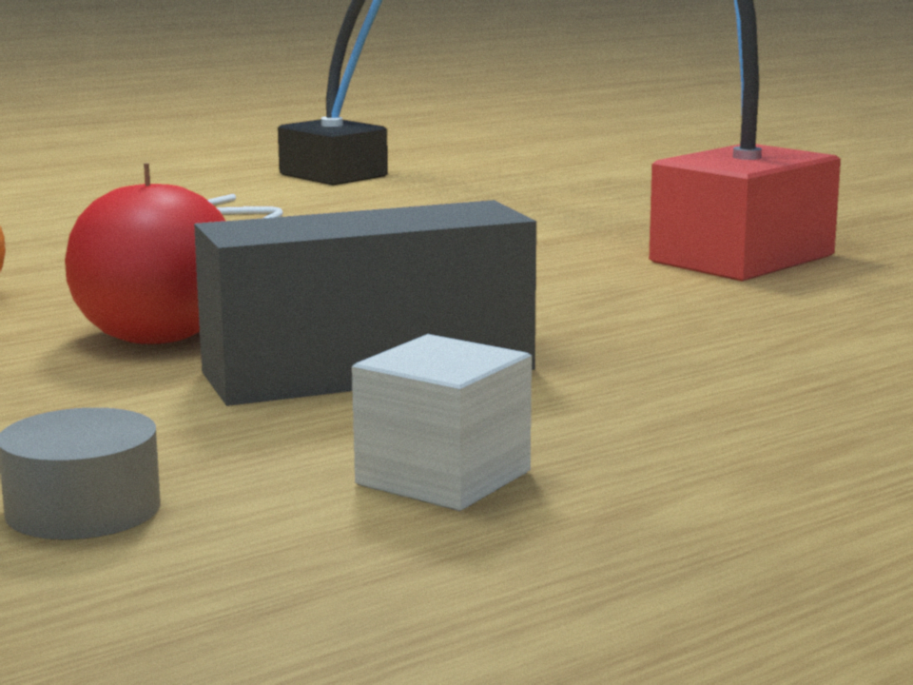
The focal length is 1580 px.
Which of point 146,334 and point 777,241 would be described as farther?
point 777,241

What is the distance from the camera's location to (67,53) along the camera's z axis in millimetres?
1905

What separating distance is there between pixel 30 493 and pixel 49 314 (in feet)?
0.92

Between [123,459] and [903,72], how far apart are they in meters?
1.36

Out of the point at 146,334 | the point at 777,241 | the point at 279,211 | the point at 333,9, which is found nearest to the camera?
the point at 146,334

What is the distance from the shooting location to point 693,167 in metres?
0.83

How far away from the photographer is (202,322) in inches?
26.25

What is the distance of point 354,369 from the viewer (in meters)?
0.54

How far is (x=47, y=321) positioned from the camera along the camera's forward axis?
75.9 centimetres

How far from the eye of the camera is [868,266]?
857 mm

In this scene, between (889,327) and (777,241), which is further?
(777,241)

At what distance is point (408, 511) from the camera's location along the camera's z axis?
530mm

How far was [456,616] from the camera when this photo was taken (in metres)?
0.46

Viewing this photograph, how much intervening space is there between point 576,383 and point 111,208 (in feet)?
0.71

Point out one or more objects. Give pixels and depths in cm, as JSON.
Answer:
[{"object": "cube", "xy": [442, 420], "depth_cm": 52.3}]

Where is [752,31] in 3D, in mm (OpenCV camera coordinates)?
(157, -164, 833)

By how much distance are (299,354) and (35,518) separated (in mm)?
160

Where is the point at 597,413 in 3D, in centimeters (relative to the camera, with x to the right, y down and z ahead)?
(5.6, 2.8, 62.6)
